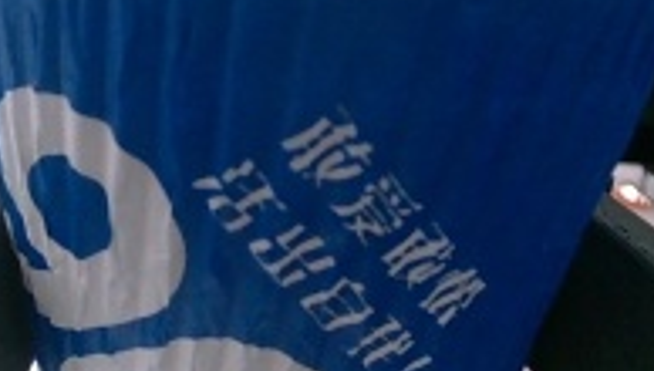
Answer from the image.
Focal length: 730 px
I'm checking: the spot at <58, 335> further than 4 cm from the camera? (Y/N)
Y

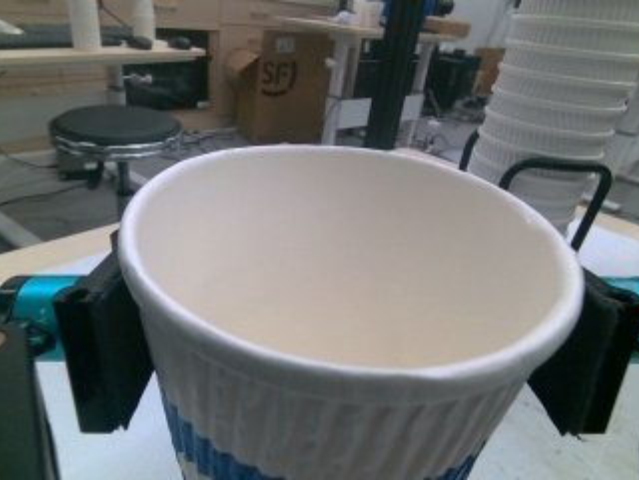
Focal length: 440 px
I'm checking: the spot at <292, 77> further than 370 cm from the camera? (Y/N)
N

